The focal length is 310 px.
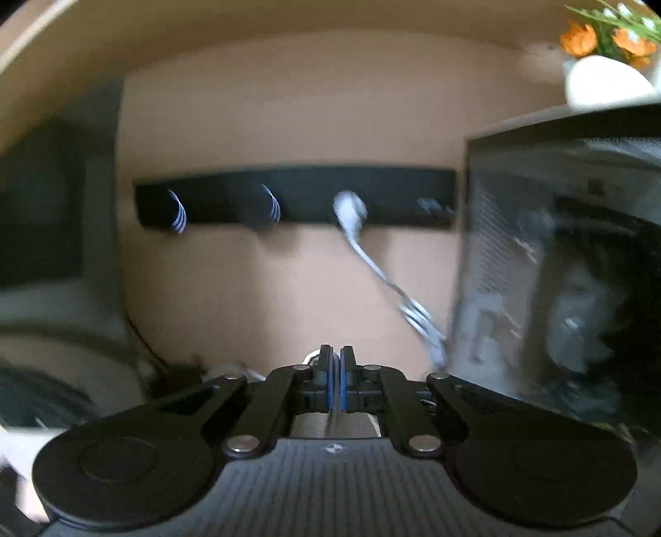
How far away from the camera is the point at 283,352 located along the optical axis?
428 millimetres

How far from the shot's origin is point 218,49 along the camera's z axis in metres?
0.29

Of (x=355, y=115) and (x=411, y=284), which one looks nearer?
(x=355, y=115)

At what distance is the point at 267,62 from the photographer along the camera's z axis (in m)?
0.29

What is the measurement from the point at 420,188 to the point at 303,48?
0.22m

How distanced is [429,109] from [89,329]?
1.398ft

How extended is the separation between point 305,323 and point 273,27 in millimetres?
392

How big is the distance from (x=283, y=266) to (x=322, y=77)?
0.776 ft

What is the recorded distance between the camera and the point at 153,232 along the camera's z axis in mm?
390

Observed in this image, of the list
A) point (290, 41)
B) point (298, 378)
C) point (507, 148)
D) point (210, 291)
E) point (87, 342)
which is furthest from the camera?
point (210, 291)

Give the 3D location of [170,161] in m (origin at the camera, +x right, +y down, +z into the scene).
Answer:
(-0.222, -0.162, 0.344)

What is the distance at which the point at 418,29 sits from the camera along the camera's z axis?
0.845ft

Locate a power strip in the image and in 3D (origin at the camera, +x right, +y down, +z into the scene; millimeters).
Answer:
(298,198), at (-44, -94, 334)

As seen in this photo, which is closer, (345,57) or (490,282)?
(490,282)

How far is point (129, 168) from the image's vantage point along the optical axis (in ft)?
1.17

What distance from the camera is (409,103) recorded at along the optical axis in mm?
292

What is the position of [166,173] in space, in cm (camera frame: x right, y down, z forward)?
(-23.0, -14.8, 35.0)

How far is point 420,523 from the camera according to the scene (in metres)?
0.04
